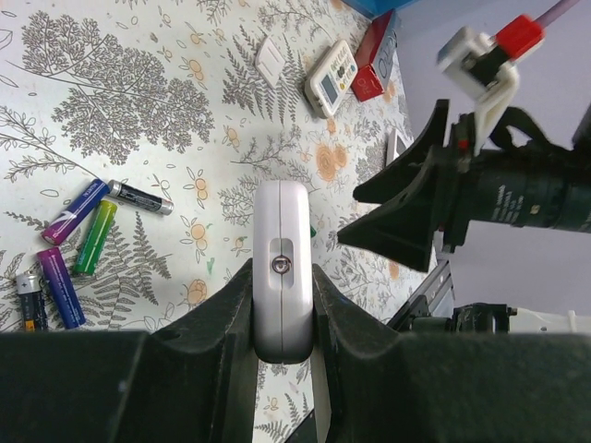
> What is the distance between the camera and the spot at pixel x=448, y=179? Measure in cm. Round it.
23cm
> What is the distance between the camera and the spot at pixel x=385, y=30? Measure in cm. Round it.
54cm
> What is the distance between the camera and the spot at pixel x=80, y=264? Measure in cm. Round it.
19cm
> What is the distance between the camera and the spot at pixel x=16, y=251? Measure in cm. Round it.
18cm
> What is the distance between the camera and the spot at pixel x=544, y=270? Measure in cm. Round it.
70cm
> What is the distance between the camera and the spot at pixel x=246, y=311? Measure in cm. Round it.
9cm
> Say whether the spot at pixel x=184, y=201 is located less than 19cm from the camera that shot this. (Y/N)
N
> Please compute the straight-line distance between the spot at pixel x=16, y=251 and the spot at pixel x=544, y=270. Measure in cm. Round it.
82cm
